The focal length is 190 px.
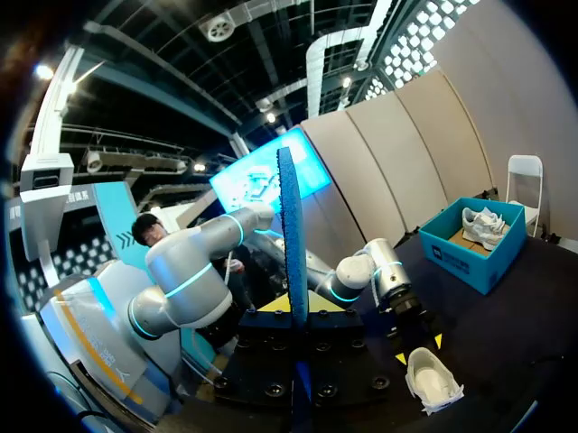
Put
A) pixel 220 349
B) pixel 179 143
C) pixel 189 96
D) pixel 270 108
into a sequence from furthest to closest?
pixel 270 108
pixel 179 143
pixel 189 96
pixel 220 349

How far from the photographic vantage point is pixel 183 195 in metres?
5.430

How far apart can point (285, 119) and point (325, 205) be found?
4.950 m

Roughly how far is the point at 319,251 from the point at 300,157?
3.336 ft

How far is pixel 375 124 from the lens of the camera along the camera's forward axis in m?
1.961

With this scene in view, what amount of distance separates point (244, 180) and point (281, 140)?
52.5cm

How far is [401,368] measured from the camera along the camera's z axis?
0.328 m

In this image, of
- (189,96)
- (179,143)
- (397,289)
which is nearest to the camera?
(397,289)

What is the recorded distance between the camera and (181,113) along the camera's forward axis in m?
3.109

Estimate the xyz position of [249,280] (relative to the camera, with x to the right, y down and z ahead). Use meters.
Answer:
(-0.672, 0.762, 2.299)

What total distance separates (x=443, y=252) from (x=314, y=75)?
4948 mm

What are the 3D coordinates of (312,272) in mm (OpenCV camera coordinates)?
(28, 144, 524)

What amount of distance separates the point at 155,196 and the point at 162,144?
1.672 m

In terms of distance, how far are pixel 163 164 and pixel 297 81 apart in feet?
14.202

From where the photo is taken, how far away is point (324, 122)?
185.6 centimetres

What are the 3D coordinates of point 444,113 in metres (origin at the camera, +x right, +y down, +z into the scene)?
(1.772, -1.351, 1.567)

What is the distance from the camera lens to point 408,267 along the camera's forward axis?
2.312 feet

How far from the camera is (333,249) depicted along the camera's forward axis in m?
2.053

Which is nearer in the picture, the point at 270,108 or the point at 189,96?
the point at 189,96

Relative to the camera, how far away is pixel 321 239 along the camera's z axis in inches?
80.09

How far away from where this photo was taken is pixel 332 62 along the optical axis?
3.788 meters

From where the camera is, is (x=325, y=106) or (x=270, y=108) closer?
(x=270, y=108)

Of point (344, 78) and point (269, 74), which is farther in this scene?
point (344, 78)
